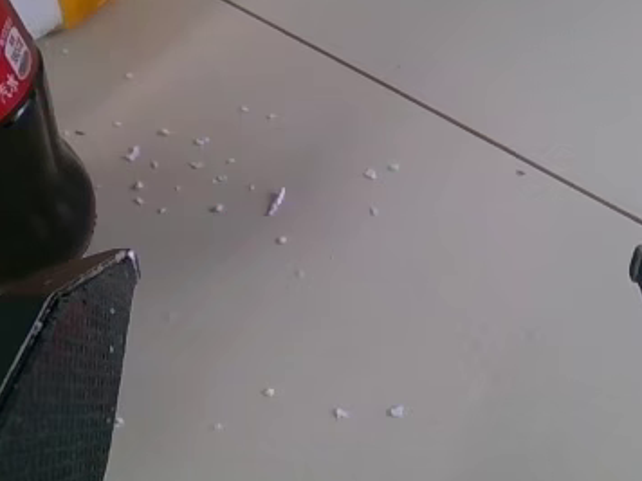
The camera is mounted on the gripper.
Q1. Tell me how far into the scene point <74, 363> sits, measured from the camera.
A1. 76 mm.

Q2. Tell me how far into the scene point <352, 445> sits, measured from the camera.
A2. 212 mm.

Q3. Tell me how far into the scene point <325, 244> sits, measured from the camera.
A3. 251 mm.

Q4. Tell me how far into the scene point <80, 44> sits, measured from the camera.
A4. 293 mm.

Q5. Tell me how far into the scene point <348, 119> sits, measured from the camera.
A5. 281 mm.

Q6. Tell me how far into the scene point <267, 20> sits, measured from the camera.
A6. 306 mm.

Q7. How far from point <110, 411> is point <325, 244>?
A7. 168 mm.

